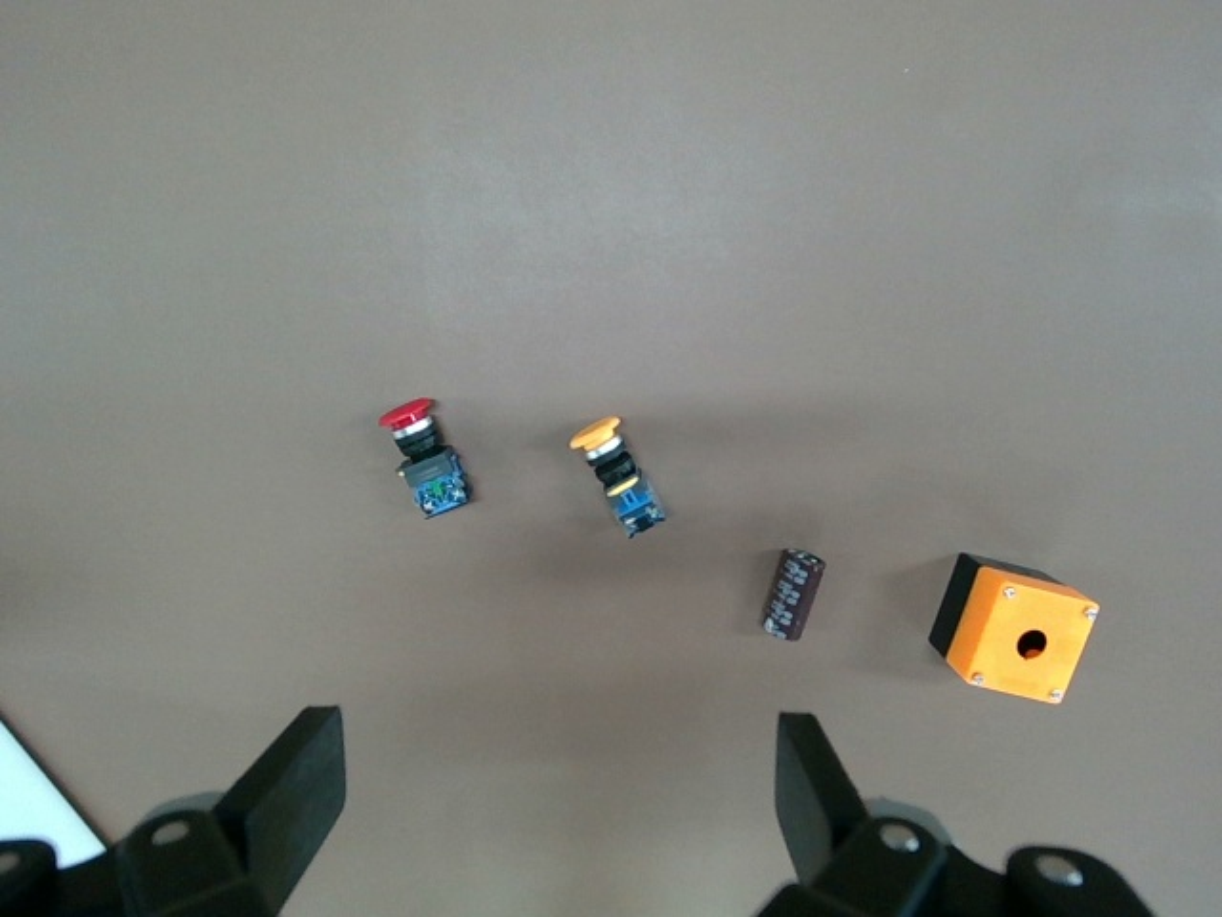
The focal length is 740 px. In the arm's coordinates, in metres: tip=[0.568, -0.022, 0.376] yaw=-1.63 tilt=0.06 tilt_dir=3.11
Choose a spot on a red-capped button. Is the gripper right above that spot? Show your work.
Red-capped button: pixel (413, 411)
Going straight down, the gripper lands at: (594, 460)
Offset right in the picture ≈ -0.121 m
Offset up in the picture ≈ 0.035 m
Picture right, in the arm's axes = (cos(yaw), sin(yaw)) = (cos(-1.63), sin(-1.63)) = (-0.059, -0.998)
Picture up, in the arm's axes = (-sin(yaw), cos(yaw)) = (0.998, -0.059)
Move = offset right * picture right + offset up * picture up = -0.121 * (-0.059, -0.998) + 0.035 * (0.998, -0.059) = (0.042, 0.119) m
New position = tip + move = (0.568, -0.022) + (0.042, 0.119) = (0.610, 0.097) m
Length of the move = sqrt(0.042^2 + 0.119^2) = 0.126 m
Lined up (within 0.02 m)? 0.126 >= 0.02, so no
